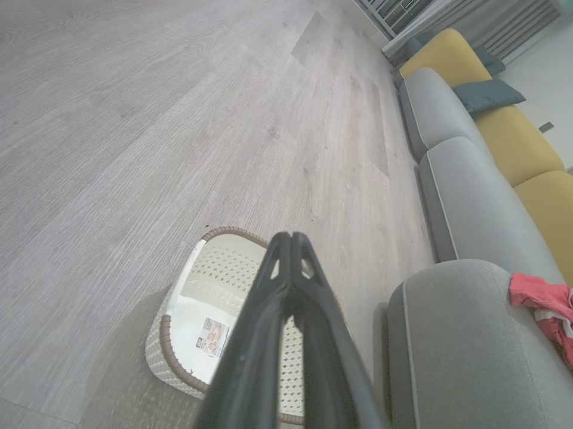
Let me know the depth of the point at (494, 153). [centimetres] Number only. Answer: 212
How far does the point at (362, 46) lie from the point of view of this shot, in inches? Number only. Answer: 114
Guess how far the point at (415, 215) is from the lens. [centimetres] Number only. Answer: 147
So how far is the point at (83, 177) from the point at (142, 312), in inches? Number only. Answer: 10
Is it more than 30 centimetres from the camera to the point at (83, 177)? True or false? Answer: True
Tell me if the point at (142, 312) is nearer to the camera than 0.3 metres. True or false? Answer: False
